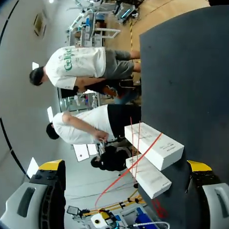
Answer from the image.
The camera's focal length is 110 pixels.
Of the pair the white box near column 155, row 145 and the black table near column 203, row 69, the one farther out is the white box.
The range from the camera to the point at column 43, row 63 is 319 centimetres.
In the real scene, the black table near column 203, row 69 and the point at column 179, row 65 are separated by 9 centimetres, point to point.
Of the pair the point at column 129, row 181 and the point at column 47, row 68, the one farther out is the point at column 129, row 181.
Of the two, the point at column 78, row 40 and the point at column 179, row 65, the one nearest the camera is the point at column 179, row 65.
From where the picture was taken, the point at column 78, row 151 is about 248 centimetres away.
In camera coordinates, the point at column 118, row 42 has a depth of 236 centimetres.
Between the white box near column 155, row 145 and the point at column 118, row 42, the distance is 287 centimetres.
